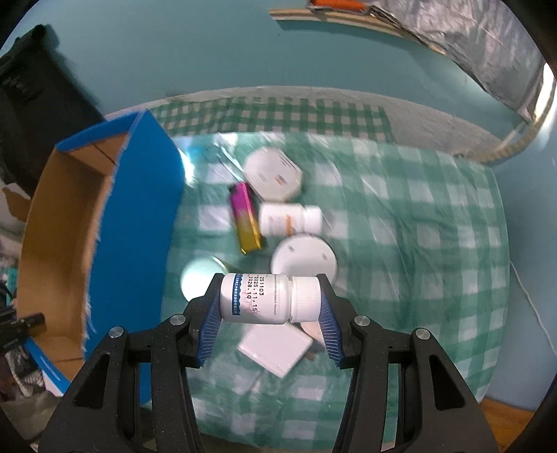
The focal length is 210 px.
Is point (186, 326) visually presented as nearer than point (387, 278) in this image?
Yes

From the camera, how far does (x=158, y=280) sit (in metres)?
0.21

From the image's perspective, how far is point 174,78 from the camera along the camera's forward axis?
26.32 inches

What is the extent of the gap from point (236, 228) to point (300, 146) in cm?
12.9

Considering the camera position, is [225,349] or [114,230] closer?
[114,230]

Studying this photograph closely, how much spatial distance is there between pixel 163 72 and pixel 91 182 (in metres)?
0.65

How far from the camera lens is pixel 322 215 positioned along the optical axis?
22.6cm

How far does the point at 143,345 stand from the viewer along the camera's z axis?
0.06 m

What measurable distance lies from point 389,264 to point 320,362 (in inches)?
4.86

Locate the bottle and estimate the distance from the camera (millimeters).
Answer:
[268, 298], 101 millimeters

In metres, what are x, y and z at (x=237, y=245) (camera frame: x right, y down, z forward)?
(-0.034, 0.021, 0.227)

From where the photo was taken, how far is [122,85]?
0.66 meters

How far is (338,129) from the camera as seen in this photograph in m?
0.66

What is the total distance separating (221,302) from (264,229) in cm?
11.0

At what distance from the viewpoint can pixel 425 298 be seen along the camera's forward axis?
0.597ft

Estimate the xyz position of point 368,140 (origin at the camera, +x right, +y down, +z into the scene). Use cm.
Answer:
(13.1, -11.2, 24.9)

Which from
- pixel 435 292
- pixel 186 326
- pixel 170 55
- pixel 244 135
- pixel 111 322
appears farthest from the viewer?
pixel 170 55

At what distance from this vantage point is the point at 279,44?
0.51 meters
